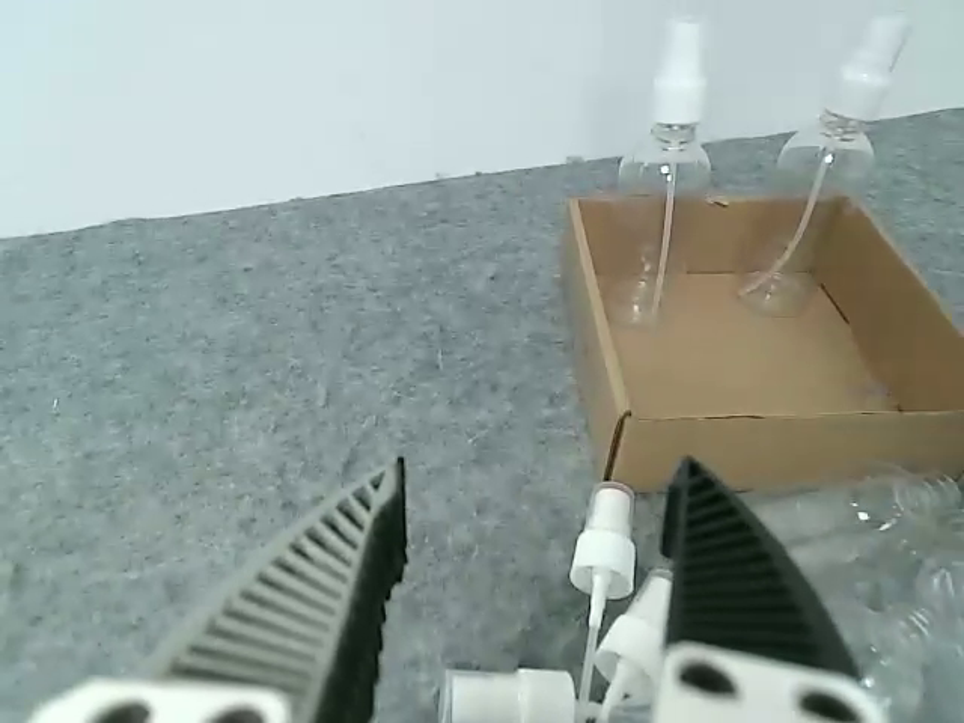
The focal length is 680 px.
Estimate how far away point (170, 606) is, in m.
0.29
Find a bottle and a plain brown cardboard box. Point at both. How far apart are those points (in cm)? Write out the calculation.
Bottle: at (668, 169), depth ~ 35.9 cm
Plain brown cardboard box: at (832, 390), depth ~ 38.2 cm
Gap across the image ~ 15.3 cm
Depth gap = 38.2 - 35.9 = 2.3 cm
Total distance = sqrt(gap across the image**2 + depth gap**2) = sqrt(15.3**2 + 2.3**2) = 15.5 cm
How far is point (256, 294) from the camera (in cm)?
42.0
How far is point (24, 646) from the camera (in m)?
0.27
